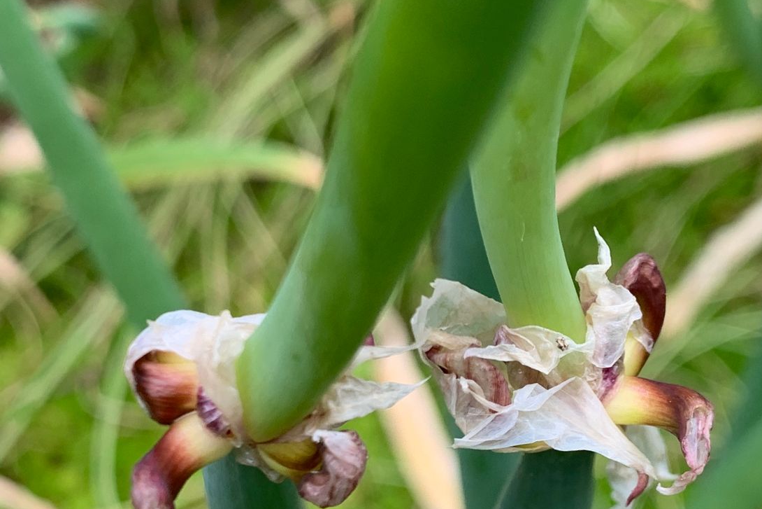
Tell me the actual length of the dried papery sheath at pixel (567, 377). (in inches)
About 1.9in.
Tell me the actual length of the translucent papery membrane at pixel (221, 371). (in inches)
About 1.5in.
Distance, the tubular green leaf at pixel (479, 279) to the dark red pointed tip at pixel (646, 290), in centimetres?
About 5.2cm.
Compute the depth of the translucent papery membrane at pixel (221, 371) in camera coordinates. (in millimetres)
About 171mm.
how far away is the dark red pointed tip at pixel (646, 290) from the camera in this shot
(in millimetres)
About 197mm.
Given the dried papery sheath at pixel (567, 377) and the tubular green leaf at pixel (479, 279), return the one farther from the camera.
The tubular green leaf.
